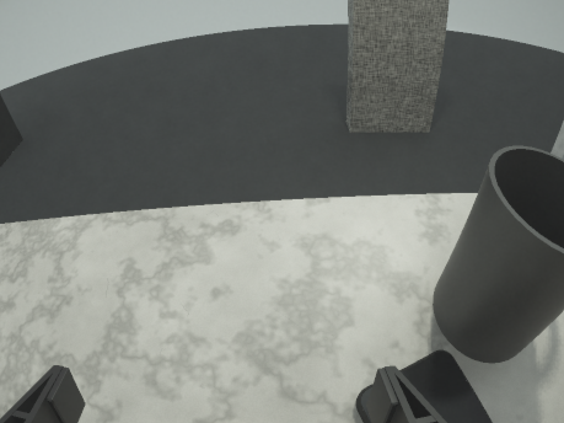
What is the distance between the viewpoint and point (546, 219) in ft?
0.595

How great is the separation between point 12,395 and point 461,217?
0.386 metres

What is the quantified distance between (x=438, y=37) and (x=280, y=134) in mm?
1089

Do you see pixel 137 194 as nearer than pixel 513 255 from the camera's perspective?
No

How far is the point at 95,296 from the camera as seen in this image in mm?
235

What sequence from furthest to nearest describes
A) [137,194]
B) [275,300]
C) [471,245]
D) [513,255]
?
[137,194]
[275,300]
[471,245]
[513,255]

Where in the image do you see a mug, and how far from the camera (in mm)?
(515, 262), 134 mm

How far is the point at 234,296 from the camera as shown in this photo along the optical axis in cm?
23.3

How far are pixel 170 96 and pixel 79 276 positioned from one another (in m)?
2.690

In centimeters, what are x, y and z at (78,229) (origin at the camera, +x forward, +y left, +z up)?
(29.0, 19.3, -1.5)

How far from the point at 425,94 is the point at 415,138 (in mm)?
280

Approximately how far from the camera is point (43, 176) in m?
1.997

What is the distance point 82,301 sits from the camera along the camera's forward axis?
23.2 cm

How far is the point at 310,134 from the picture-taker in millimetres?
2050

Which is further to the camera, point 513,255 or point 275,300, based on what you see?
point 275,300

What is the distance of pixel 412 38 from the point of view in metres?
1.620

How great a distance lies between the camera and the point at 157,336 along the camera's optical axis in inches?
8.32

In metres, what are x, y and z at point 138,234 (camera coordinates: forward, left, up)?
(0.281, 0.123, -0.019)
